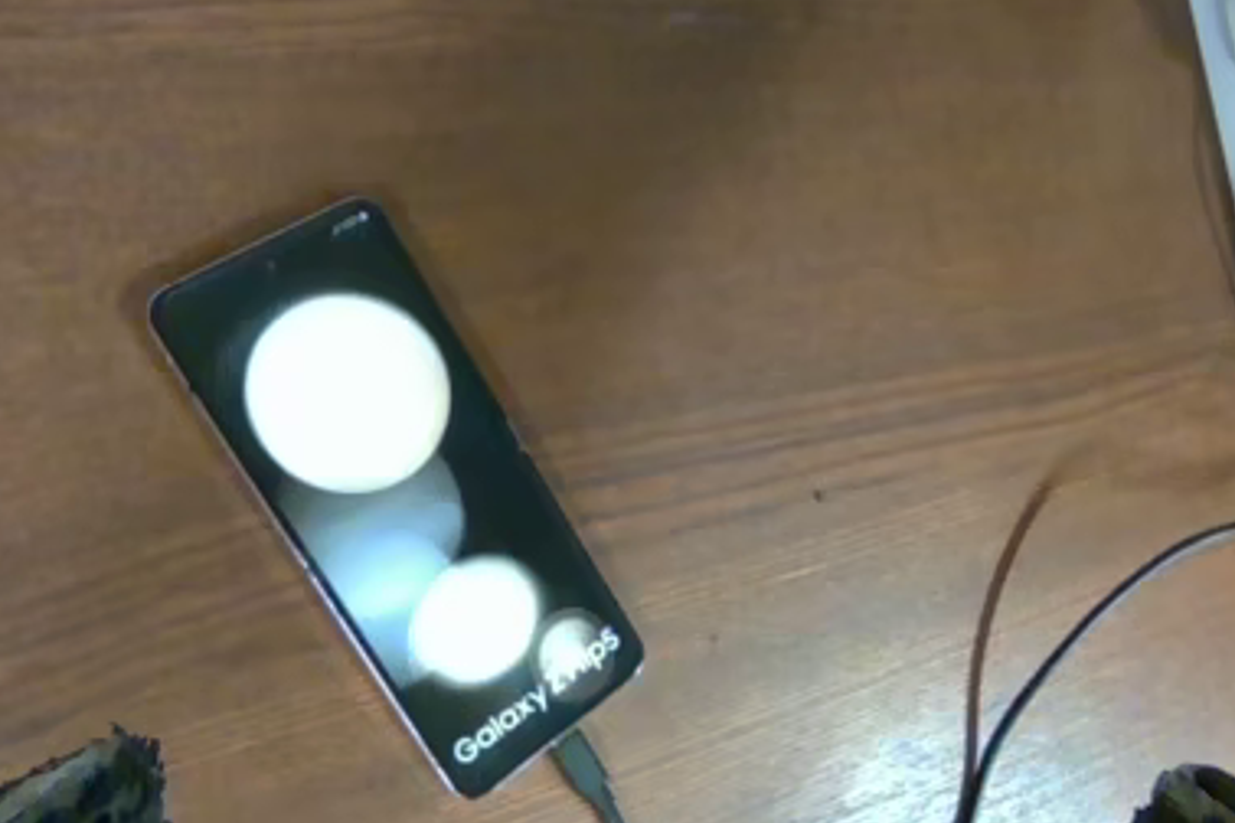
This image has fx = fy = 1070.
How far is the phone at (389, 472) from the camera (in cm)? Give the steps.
True size ≈ 16.5 cm
Opposite edges: (252, 246), (553, 740)
Apparent size = √((553 - 252)² + (740 - 246)²) = 578 px
Depth = focal length · true size / apparent size = 1070 · 16.5 / 578 = 30.5 cm
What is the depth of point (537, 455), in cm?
32.9
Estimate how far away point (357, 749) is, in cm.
29.5
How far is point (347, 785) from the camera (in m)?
0.293
